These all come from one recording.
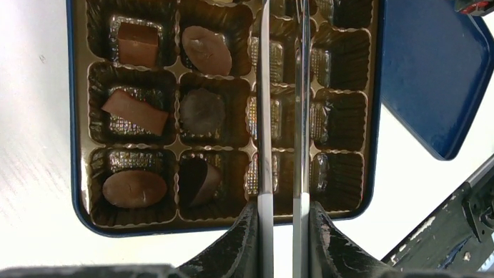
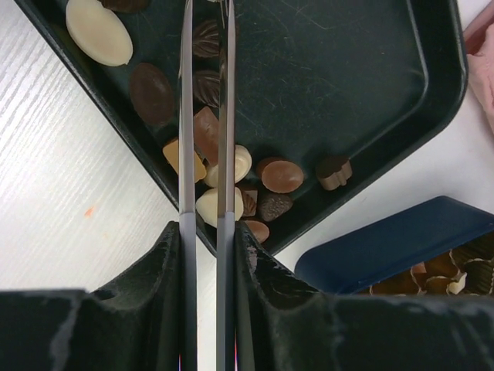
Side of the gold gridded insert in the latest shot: right.
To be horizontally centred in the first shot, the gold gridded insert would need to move right.
